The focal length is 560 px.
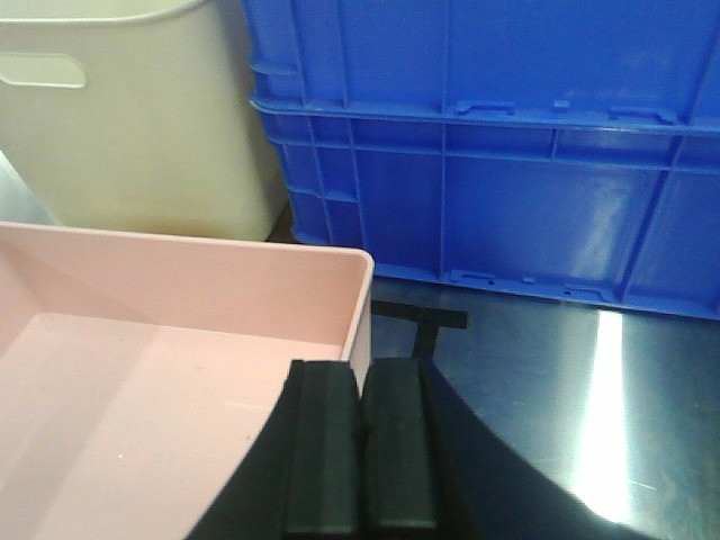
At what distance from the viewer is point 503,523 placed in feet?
0.208

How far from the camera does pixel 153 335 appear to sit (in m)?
0.455

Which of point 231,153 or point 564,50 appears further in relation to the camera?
point 231,153

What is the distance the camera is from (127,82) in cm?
38.1

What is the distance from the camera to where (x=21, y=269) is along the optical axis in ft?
1.486

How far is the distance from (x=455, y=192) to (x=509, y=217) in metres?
0.044

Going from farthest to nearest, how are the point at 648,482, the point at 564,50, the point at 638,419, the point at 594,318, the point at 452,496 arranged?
the point at 594,318 → the point at 638,419 → the point at 648,482 → the point at 564,50 → the point at 452,496

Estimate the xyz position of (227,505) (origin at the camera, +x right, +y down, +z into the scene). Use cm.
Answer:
(-1.7, 3.3, 7.3)

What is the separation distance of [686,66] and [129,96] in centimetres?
34.8

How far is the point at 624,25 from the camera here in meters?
0.299

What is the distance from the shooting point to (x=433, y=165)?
393mm

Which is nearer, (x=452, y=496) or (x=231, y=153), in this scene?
(x=452, y=496)

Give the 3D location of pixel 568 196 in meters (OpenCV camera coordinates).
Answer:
(0.143, -0.039, 0.384)

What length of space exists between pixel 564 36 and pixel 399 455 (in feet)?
0.955

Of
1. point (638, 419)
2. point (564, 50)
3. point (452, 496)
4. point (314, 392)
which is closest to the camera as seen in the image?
point (452, 496)

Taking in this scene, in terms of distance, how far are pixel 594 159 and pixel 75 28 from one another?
342 mm

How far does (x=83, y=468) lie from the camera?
379mm

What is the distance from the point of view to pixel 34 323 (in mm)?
480

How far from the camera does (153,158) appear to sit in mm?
428

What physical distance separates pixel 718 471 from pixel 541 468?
106mm

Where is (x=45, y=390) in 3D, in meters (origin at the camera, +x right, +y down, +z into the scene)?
(-0.240, 0.106, 0.427)
